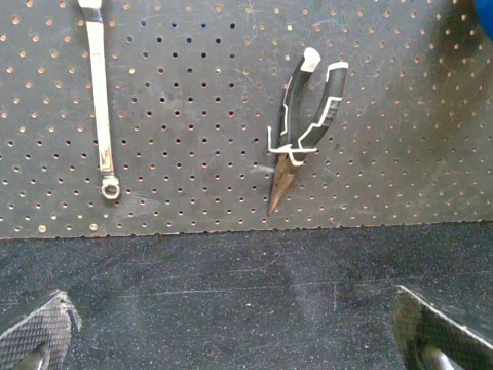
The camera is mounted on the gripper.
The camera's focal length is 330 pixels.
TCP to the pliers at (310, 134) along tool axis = 22.0 centimeters
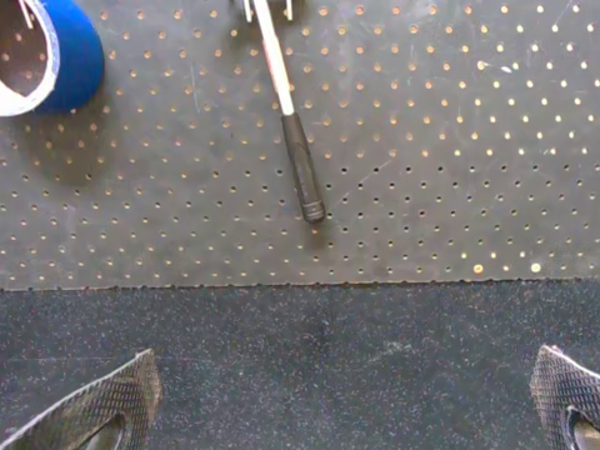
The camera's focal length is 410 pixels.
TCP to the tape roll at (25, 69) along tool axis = 24.2 centimeters
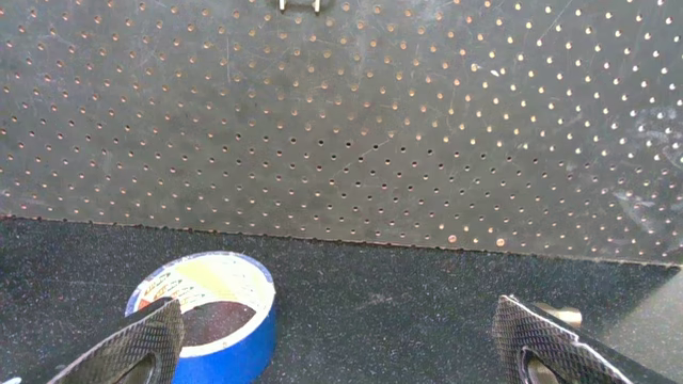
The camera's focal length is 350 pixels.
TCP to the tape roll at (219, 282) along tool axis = 13.8 centimeters
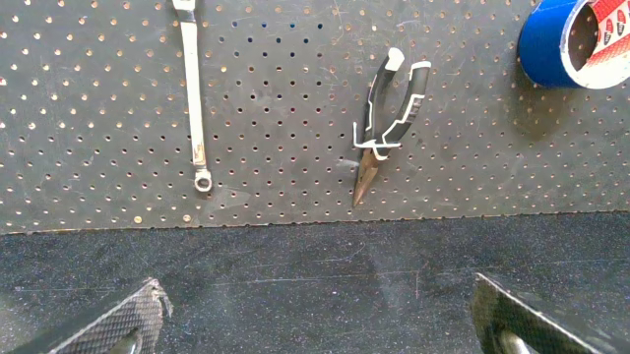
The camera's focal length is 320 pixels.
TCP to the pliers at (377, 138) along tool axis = 24.6 centimeters
